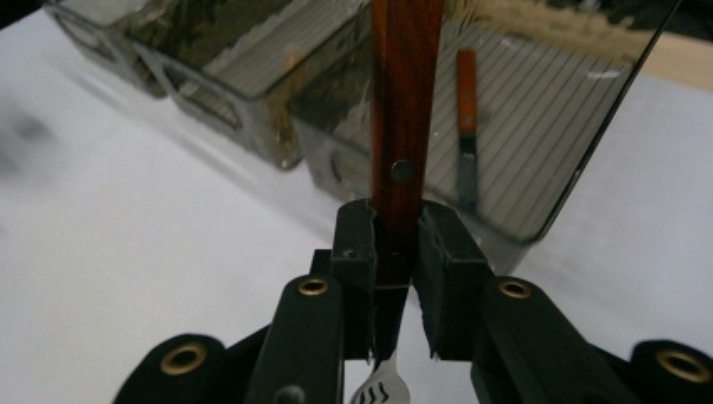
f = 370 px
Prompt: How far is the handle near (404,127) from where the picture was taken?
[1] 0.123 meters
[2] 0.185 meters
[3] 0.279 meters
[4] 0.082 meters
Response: 4

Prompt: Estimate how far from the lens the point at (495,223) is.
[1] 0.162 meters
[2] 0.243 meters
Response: 2

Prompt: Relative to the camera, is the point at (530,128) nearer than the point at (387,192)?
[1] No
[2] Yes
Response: 1

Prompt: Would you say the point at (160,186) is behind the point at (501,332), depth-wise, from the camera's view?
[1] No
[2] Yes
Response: 2

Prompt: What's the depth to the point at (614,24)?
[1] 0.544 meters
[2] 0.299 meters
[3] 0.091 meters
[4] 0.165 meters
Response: 2

